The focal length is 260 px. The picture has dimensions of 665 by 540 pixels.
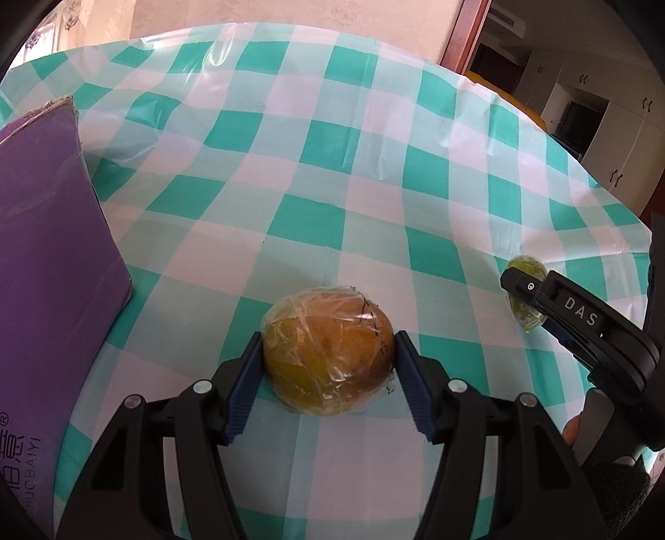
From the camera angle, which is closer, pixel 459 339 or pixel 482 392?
pixel 482 392

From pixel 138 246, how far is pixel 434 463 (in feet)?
0.78

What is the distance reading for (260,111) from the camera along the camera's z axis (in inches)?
9.72

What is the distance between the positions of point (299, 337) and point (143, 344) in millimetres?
93

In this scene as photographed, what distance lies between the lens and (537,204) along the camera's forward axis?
0.26m

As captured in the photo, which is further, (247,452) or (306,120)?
(306,120)

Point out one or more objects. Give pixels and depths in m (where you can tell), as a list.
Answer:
- film-wrapped orange fruit [328,353]
- purple box [50,258]
- checked bench [374,165]: 0.262 m

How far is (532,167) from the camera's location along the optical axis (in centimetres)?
26.0

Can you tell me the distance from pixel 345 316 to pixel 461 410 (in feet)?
0.19

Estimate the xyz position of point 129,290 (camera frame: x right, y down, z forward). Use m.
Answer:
(-0.121, 0.010, 0.119)

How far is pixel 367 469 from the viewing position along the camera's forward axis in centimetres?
9.7

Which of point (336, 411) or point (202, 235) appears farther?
point (202, 235)

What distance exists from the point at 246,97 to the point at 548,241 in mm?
413

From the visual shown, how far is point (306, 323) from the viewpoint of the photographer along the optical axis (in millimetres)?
97

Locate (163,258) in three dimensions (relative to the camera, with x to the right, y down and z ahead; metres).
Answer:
(-0.115, -0.010, 0.148)

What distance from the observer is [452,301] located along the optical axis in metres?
0.18

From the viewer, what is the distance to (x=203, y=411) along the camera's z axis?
62 millimetres

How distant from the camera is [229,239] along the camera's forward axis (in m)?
0.17
